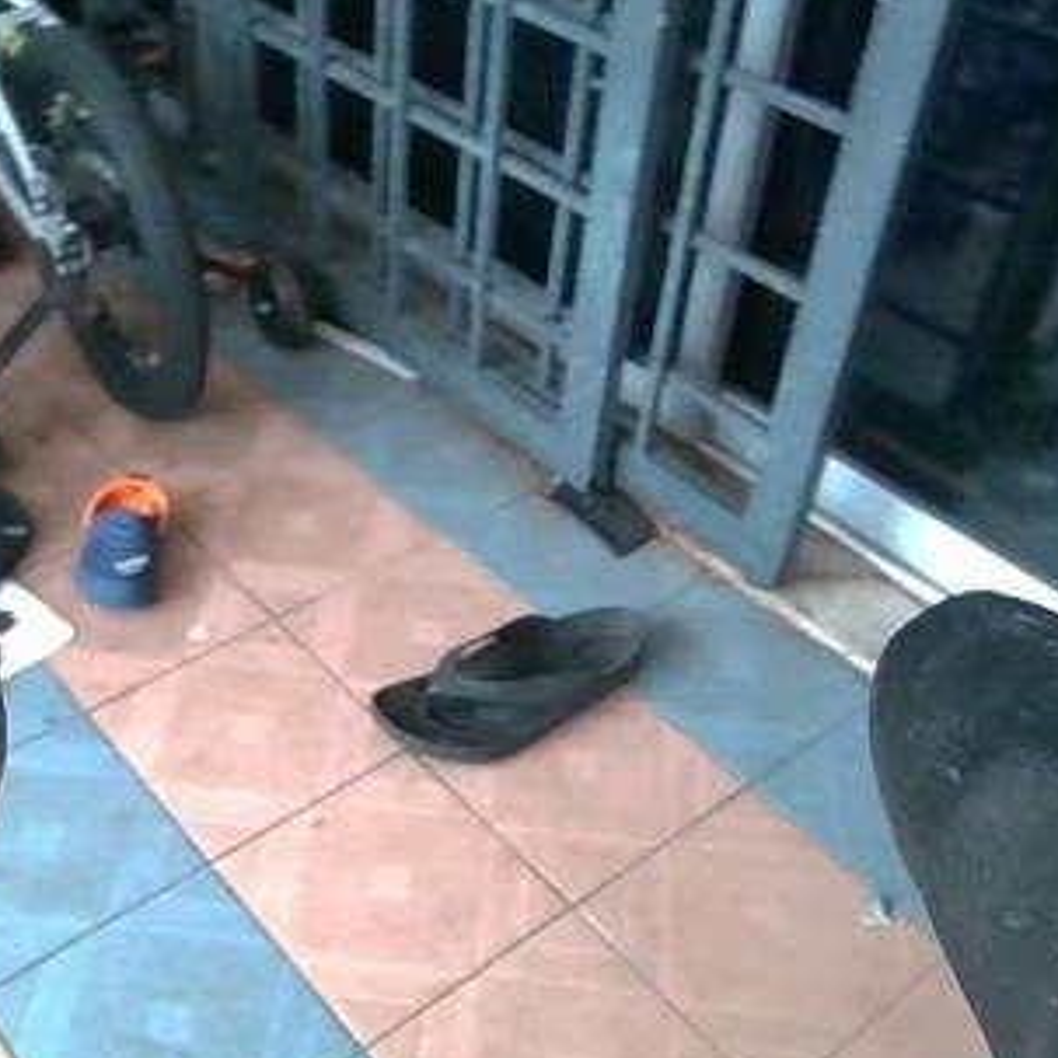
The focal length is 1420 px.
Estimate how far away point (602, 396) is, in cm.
133.0
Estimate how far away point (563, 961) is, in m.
1.043
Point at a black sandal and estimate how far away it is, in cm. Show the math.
Position in the image: (518, 686)
Edges: (496, 629), (551, 731)
Apparent size = √((551 - 496)² + (731 - 629)²) = 116 px
Actual size ≈ 9.9 cm
Distance from the camera = focal length · actual size / apparent size = 1420 · 9.9 / 116 = 121.2 cm
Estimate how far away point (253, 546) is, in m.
1.388
